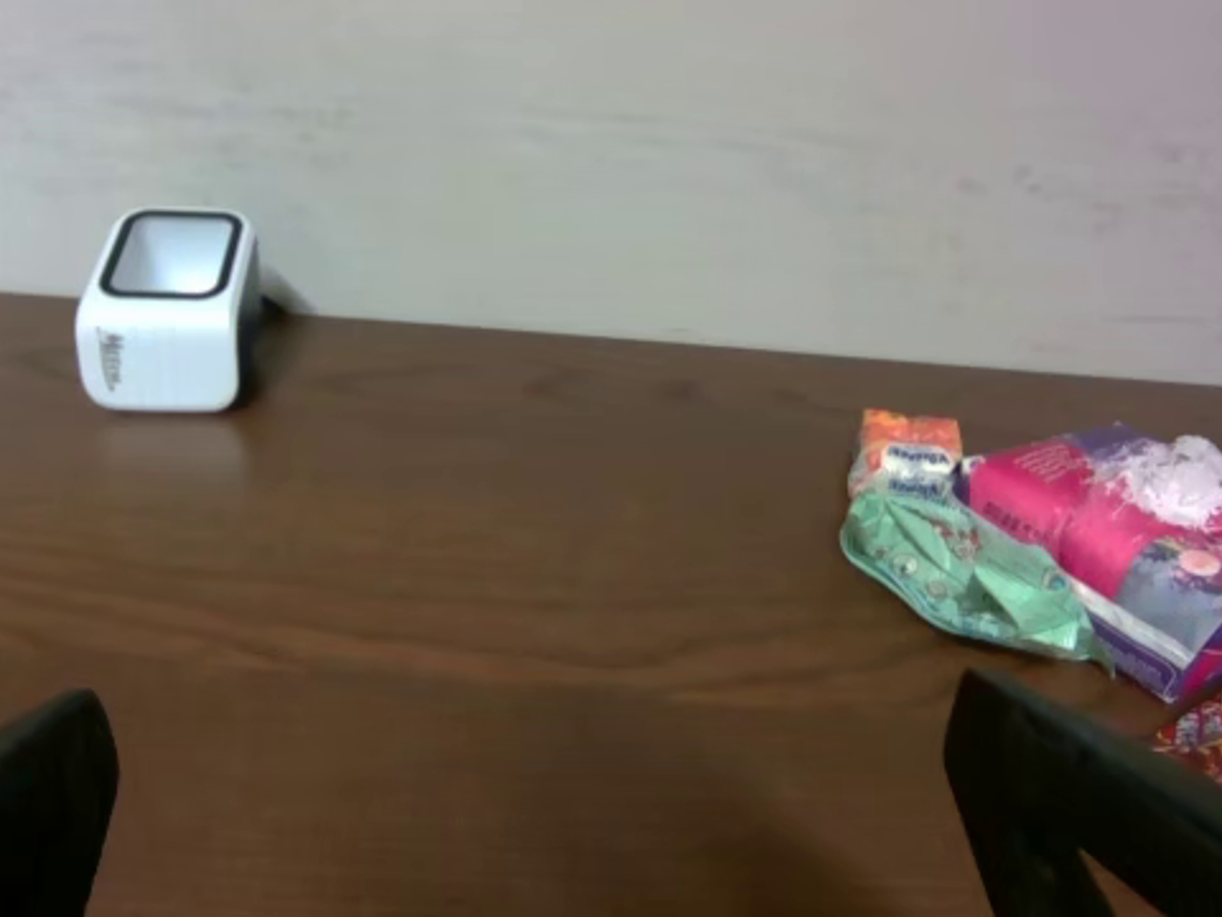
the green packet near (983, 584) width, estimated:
0.05m.
